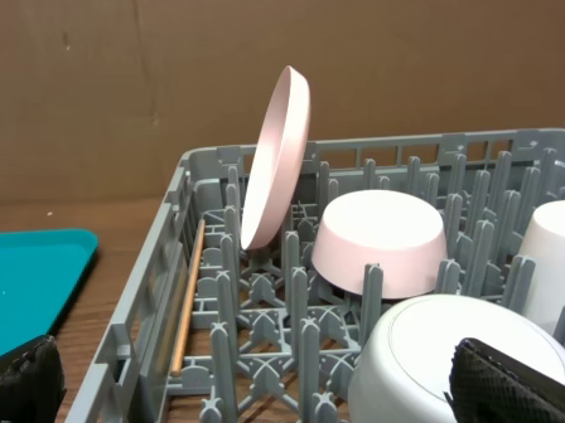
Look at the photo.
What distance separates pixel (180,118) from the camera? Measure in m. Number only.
0.582
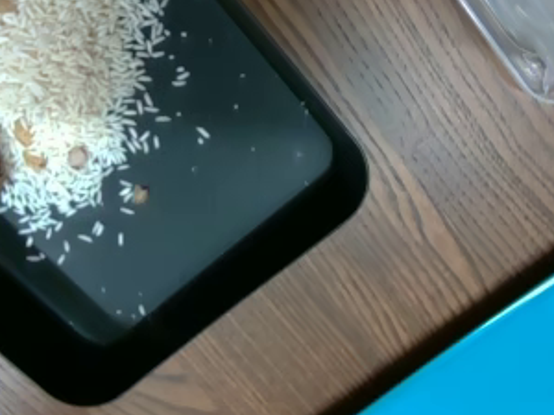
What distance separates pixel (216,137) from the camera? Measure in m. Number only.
0.285
